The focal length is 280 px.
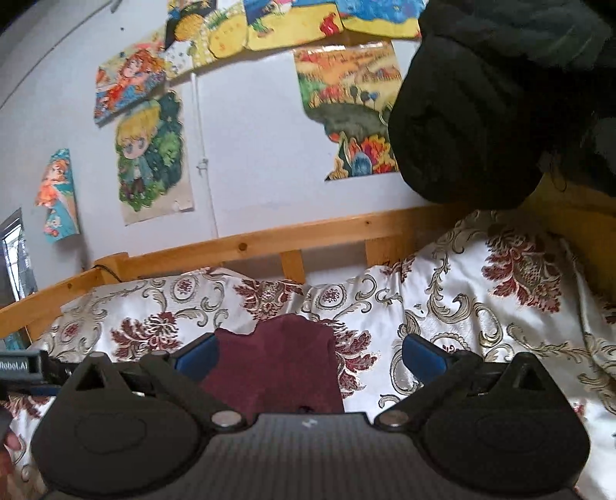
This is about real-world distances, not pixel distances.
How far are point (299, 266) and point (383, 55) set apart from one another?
0.577 meters

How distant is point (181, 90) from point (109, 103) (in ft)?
0.955

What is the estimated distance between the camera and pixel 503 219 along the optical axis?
435 mm

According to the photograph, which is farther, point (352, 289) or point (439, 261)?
point (352, 289)

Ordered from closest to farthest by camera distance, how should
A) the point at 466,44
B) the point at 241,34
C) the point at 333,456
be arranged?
the point at 333,456 < the point at 466,44 < the point at 241,34

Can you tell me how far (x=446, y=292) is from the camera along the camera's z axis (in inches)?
16.79

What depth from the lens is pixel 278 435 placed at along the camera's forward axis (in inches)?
2.06

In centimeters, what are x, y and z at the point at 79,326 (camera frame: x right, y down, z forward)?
(-46.9, 12.1, 43.0)

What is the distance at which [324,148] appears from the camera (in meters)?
0.641

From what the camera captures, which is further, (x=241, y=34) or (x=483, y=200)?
(x=241, y=34)

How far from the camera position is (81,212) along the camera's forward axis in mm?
730

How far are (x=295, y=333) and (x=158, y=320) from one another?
30.8 centimetres

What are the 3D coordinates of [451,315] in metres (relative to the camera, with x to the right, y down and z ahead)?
(0.213, 0.073, 0.393)

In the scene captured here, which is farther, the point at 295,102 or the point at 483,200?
the point at 295,102

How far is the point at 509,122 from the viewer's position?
0.263 metres

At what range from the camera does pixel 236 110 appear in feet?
2.069

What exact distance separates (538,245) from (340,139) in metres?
0.487

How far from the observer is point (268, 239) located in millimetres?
633

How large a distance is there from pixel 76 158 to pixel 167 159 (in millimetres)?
431

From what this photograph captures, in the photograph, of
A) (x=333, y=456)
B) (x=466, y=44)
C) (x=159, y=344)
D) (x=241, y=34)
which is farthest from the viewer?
(x=241, y=34)

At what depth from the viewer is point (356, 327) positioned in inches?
17.50

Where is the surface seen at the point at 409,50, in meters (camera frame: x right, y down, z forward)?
(0.254, -0.556, 0.548)

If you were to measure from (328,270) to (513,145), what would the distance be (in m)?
0.470
